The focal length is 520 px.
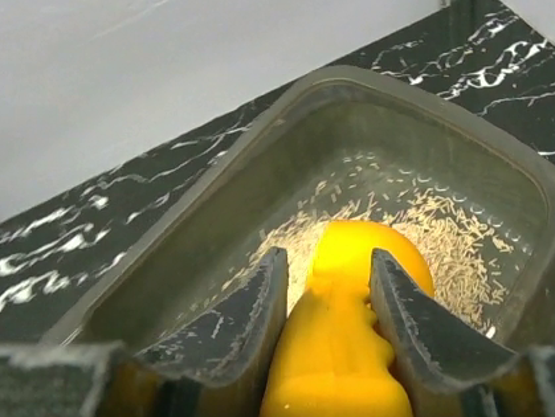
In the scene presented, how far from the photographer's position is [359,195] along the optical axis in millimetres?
437

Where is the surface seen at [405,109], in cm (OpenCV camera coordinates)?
(9.7, -7.5, 38.2)

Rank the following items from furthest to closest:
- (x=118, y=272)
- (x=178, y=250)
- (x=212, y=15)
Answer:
(x=212, y=15) → (x=178, y=250) → (x=118, y=272)

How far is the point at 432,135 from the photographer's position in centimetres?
38.4

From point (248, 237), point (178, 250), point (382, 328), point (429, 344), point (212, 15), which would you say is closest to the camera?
point (429, 344)

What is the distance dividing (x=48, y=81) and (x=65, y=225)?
0.14 meters

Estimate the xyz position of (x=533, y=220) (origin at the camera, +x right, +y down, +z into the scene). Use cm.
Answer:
(17.4, 0.8, 33.5)

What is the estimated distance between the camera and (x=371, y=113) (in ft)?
1.37

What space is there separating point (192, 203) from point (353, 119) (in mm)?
148

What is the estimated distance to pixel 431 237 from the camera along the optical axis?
0.39 meters

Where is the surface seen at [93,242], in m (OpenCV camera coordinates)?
(-0.175, 0.033, 0.520)

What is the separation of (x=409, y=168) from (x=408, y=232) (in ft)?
0.20

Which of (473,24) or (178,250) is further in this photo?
(473,24)

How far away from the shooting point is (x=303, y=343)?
10.0cm

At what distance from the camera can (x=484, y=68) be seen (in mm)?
488

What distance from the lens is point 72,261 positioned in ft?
1.69

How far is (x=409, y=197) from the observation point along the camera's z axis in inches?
16.50

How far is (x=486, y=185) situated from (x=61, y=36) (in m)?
0.40

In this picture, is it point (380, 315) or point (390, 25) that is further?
point (390, 25)

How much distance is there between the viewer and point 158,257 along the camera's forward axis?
0.40m

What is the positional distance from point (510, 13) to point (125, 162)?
0.44 metres

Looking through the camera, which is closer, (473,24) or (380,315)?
(380,315)

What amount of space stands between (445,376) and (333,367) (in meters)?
0.03
